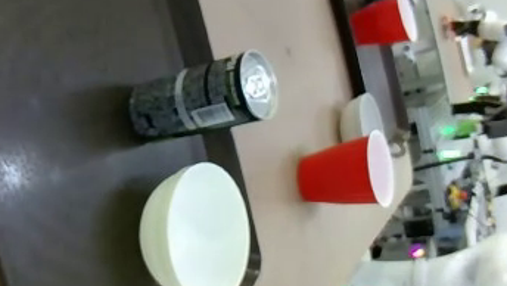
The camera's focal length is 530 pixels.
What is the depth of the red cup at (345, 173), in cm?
67.1
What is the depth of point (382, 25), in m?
0.963
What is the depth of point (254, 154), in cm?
60.7
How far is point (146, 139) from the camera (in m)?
0.450
